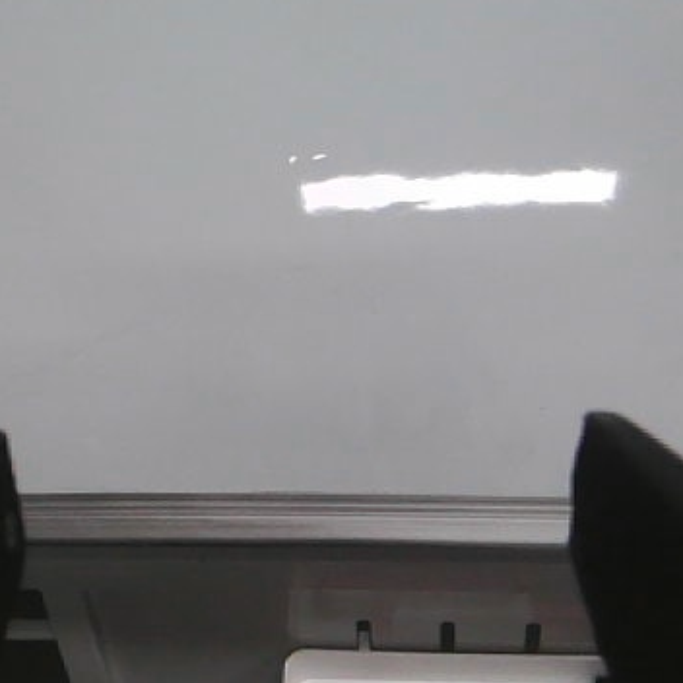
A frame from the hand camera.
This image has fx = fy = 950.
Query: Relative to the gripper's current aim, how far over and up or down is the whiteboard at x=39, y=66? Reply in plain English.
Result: Lining up the fingers on the whiteboard means moving them 9.8 cm to the left and 0.1 cm up.
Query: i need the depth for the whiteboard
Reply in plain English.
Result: The camera depth at the whiteboard is 37.0 cm.
